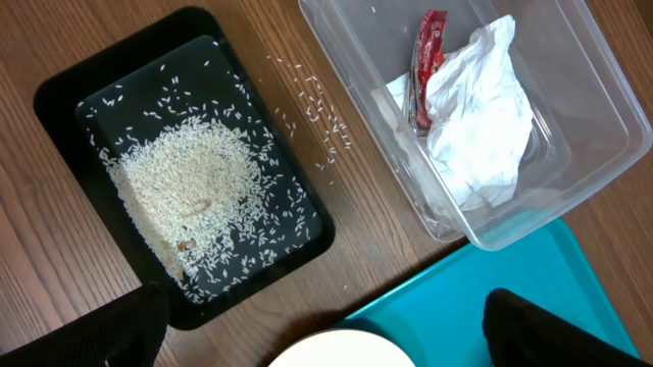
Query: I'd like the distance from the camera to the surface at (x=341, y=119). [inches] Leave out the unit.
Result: 14.3
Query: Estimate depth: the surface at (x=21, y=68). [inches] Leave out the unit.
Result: 13.1
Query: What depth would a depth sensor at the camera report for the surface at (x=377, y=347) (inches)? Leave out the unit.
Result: 13.7
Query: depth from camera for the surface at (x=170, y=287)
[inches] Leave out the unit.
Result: 13.6
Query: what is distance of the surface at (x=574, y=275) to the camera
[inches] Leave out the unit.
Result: 15.1
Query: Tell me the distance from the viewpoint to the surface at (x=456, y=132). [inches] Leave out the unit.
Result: 12.8
